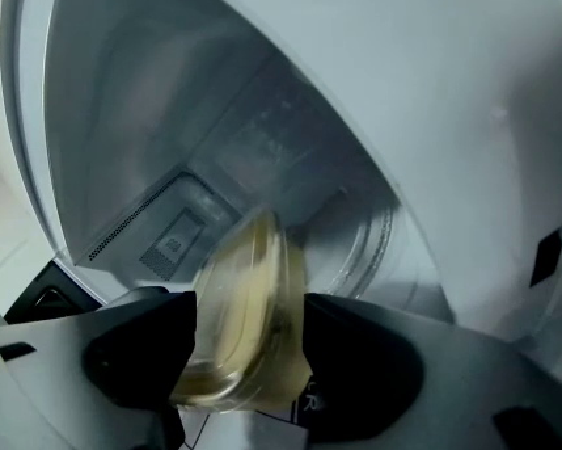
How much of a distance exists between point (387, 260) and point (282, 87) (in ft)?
0.805

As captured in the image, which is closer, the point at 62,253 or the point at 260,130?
the point at 62,253

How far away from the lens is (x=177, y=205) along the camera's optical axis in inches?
12.64

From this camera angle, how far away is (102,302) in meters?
0.175

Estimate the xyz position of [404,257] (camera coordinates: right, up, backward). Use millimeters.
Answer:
(79, -22, -122)

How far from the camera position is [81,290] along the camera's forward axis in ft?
0.526

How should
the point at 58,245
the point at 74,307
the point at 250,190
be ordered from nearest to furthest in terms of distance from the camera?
the point at 58,245 < the point at 74,307 < the point at 250,190

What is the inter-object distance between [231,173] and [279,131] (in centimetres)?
12.5

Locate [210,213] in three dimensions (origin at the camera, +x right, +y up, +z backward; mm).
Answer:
(-138, 22, -370)

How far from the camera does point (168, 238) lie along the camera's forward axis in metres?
0.293

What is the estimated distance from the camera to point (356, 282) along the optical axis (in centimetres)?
13.7

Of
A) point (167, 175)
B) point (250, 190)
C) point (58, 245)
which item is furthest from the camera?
point (250, 190)

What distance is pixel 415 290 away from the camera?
104 millimetres

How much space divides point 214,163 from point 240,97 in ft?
0.444

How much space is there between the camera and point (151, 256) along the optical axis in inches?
10.21

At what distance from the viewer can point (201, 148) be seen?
1.061 feet

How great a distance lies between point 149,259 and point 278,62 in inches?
13.24

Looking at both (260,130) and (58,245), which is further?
(260,130)

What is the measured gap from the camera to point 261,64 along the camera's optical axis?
0.702 feet

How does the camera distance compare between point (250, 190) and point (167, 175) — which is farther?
point (250, 190)

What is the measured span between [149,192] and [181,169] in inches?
3.44

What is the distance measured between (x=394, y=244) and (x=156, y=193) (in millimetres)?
316

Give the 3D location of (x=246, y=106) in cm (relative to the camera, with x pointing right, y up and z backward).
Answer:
(-4.6, 17.8, -26.4)
